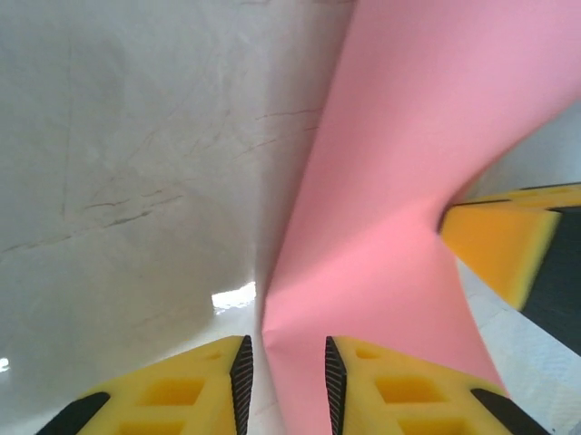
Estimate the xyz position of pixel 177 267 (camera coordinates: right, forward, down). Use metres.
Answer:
(-0.027, 0.089, 0.012)

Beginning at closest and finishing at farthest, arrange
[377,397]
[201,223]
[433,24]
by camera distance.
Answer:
[377,397] < [201,223] < [433,24]

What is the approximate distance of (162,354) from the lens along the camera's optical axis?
9.4 centimetres

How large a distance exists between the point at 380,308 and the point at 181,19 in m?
0.118

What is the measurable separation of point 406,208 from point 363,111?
0.139 feet

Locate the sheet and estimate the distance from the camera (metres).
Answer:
(408,181), 0.126 metres

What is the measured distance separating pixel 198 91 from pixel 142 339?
62mm

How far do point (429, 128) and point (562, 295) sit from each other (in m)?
0.068

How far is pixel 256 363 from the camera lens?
0.372 ft

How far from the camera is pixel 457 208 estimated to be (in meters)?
0.137

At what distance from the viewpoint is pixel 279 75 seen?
88mm

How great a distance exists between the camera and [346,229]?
0.383 feet

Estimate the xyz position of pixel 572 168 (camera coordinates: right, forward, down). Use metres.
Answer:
(0.162, 0.200, -0.029)

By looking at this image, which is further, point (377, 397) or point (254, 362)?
point (254, 362)

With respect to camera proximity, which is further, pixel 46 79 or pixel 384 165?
pixel 384 165

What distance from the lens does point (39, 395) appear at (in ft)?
0.263

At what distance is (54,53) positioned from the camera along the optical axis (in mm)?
64

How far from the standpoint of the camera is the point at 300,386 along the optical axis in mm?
128
